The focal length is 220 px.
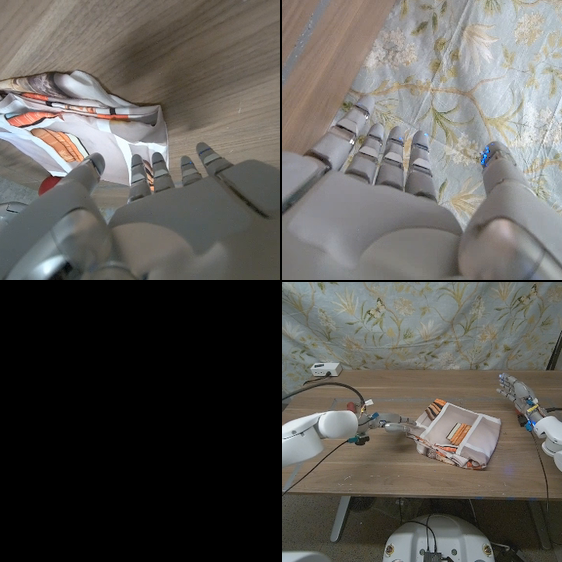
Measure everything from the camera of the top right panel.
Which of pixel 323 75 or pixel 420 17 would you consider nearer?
pixel 323 75

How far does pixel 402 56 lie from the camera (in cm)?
52.2

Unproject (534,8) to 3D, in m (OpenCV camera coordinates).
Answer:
(0.285, -0.312, 0.565)

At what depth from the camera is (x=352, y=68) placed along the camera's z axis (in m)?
0.456

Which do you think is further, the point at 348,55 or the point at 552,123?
the point at 552,123

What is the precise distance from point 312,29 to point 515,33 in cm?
49.5

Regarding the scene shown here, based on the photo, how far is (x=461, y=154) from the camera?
557 mm

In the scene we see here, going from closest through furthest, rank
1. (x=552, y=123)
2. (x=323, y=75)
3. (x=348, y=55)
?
(x=323, y=75) → (x=348, y=55) → (x=552, y=123)

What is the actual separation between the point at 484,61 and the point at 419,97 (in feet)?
0.600

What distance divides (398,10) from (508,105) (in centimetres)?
35.2

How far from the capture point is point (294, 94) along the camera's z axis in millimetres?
281

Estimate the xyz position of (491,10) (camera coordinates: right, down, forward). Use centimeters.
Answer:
(16.9, -29.6, 53.8)

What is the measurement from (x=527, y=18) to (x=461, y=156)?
0.365 meters

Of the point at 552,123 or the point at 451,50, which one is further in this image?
the point at 552,123

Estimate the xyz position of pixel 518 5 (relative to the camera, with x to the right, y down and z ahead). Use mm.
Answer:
(241, -313, 553)

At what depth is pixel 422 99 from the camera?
20.99 inches

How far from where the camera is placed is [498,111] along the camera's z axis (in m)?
0.559

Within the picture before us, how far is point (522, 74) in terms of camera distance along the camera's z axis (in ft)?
1.871

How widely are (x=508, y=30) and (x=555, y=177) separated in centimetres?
37.7

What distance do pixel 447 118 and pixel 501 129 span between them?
5.64 inches

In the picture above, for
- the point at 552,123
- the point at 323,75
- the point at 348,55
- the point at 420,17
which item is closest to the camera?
the point at 323,75

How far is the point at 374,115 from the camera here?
51.9cm

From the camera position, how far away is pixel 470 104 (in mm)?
547
